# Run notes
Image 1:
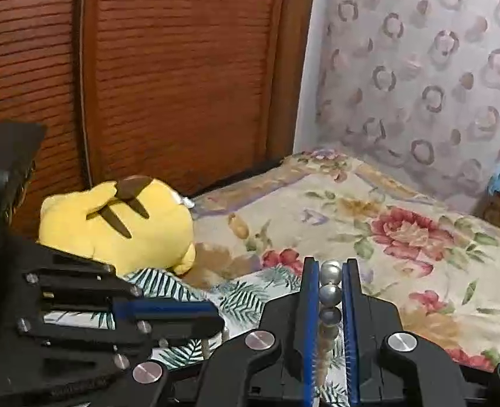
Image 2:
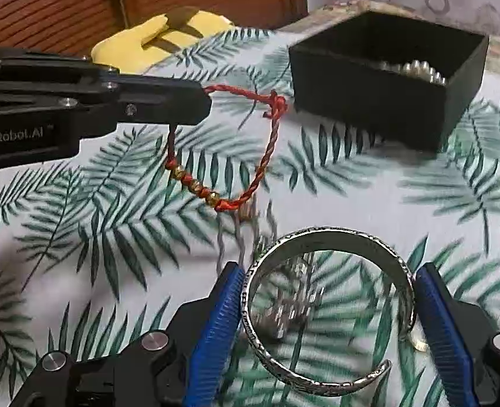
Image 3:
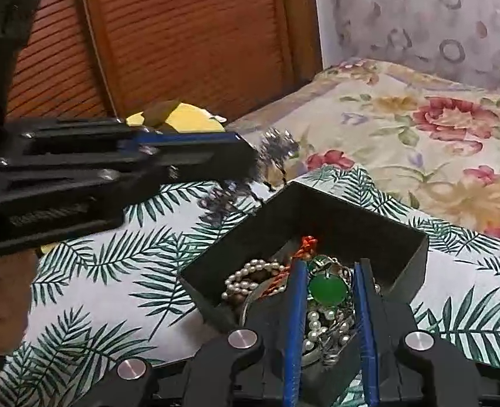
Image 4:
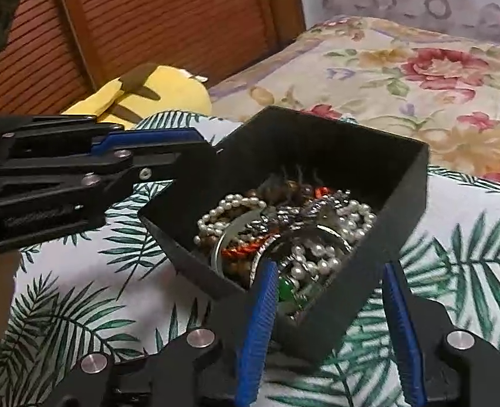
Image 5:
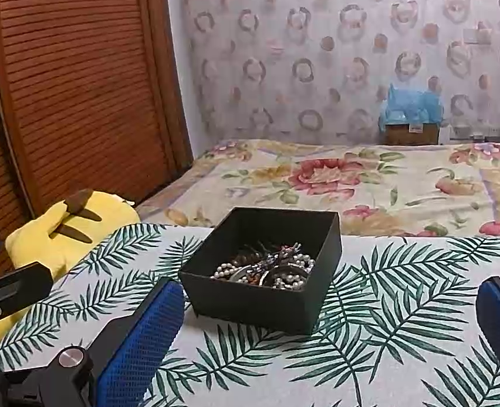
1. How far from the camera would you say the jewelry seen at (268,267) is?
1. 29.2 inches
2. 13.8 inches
2. 13.8 inches
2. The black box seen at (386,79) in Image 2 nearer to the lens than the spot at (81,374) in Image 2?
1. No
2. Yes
1. No
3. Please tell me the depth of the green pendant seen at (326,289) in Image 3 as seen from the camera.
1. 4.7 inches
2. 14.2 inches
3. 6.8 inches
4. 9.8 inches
1. 4.7 inches
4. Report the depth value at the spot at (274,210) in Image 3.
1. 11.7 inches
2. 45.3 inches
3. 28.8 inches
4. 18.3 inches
1. 11.7 inches
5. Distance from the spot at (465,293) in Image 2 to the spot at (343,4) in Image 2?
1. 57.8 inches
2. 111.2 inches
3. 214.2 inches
1. 57.8 inches
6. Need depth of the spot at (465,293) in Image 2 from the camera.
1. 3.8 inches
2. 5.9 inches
2. 5.9 inches
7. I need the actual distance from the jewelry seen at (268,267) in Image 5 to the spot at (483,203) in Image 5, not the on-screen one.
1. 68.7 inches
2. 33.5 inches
2. 33.5 inches
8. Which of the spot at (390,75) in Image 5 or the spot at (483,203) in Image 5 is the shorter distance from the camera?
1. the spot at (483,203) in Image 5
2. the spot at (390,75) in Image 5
1. the spot at (483,203) in Image 5
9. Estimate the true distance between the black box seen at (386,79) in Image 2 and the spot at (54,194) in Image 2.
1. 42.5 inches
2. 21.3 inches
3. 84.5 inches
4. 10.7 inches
4. 10.7 inches
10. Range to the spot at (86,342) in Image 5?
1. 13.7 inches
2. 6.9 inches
1. 13.7 inches
